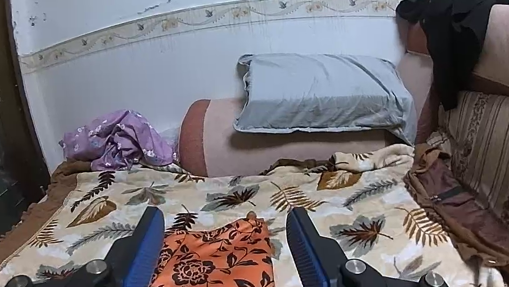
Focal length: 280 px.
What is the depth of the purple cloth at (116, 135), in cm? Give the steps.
Real span ≈ 20.5 cm
Opposite edges: (114, 112), (119, 169)
Span in pixels = √((119 − 114)² + (169 − 112)²) = 57 px
Depth = focal length × real span / span in pixels = 280 × 20.5 / 57 = 100.7 cm
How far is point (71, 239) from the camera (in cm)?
66.9
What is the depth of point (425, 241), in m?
0.486
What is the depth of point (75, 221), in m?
0.753
